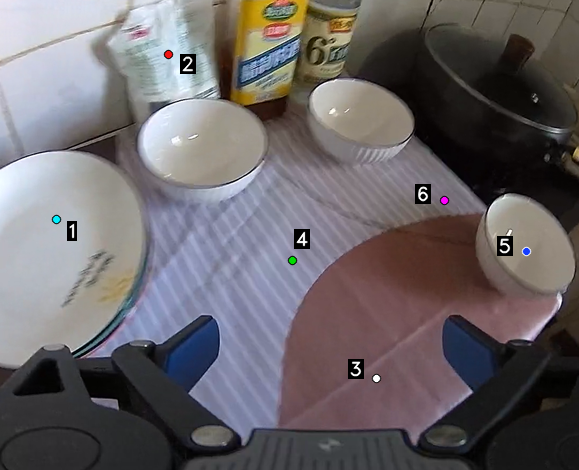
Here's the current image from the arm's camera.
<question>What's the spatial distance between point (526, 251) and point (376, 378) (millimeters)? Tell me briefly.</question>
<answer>The 3D distance between point (526, 251) and point (376, 378) comes to 223 millimeters.</answer>
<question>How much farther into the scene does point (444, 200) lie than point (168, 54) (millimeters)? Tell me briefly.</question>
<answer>The difference in camera distance, point (444, 200) minus point (168, 54), is 79 millimeters.</answer>
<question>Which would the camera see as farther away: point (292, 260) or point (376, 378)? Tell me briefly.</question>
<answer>Of point (292, 260) and point (376, 378), the one farther from the camera is point (292, 260).</answer>
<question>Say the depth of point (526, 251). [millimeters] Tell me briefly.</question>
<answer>Point (526, 251) has a depth from the camera of 382 millimeters.</answer>
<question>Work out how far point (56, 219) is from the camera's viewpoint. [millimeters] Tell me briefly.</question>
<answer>Point (56, 219) is at a depth of 327 millimeters.</answer>
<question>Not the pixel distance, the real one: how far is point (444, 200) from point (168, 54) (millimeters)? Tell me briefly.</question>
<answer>The actual distance between point (444, 200) and point (168, 54) is close to 342 millimeters.</answer>
